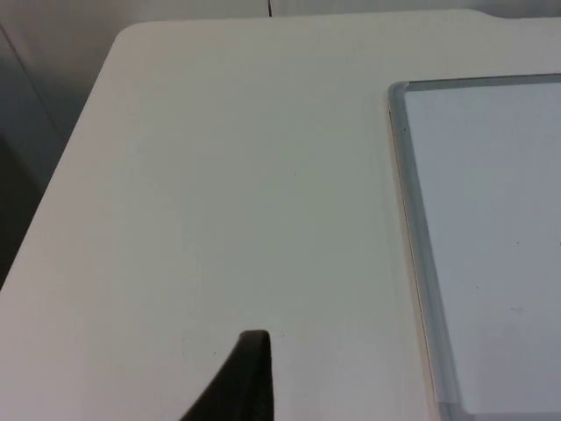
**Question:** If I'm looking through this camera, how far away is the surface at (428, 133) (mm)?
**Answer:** 559 millimetres.

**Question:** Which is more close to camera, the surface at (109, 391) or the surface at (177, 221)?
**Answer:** The surface at (109, 391).

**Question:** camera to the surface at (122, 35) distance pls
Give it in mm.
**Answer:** 733 millimetres.

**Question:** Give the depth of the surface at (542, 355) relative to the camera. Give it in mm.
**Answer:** 395 millimetres.

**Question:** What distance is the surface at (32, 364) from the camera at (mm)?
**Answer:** 419 millimetres.

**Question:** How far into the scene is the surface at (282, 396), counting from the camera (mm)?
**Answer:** 388 millimetres.

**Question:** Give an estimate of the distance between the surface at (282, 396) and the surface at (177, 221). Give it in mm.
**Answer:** 199 millimetres.

